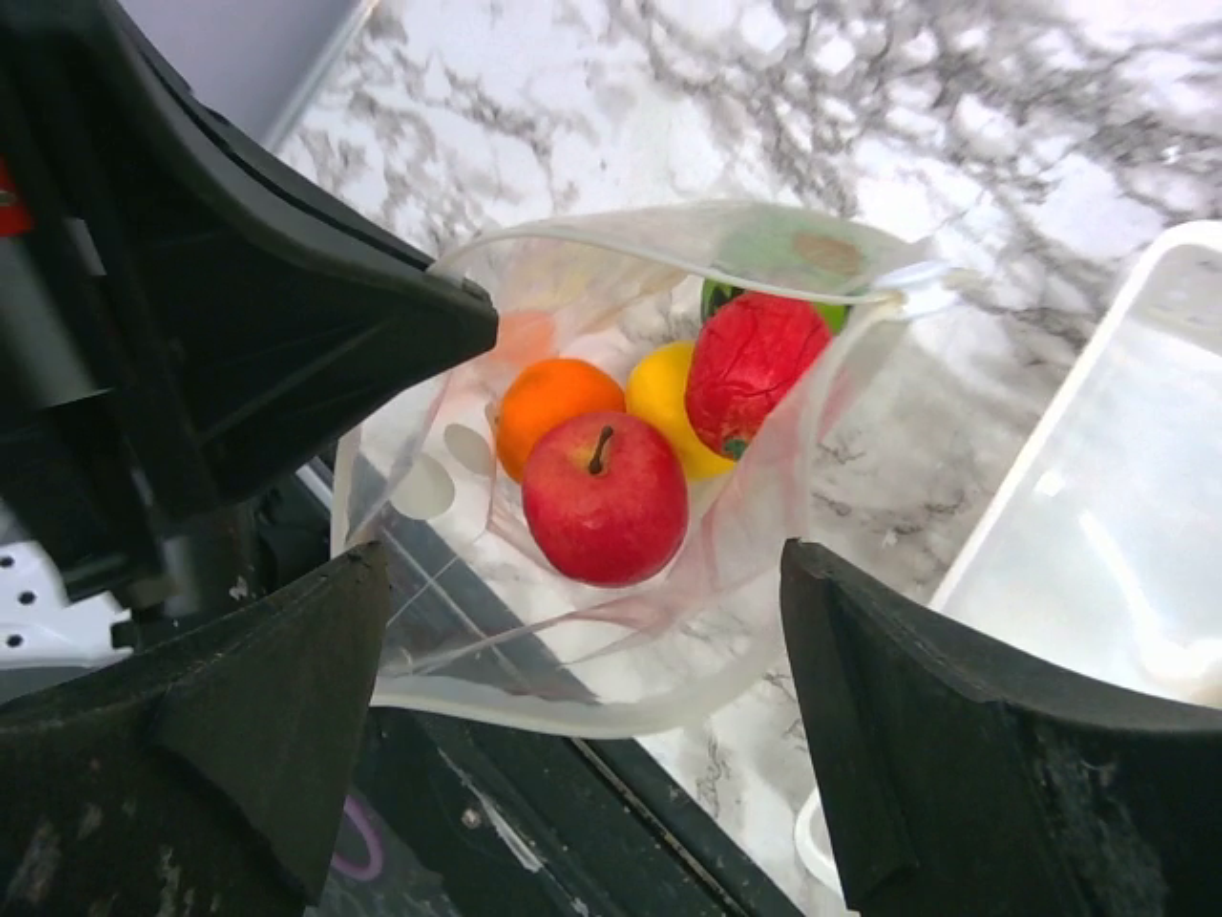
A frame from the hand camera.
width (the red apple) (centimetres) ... 6.9
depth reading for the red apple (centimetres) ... 30.8
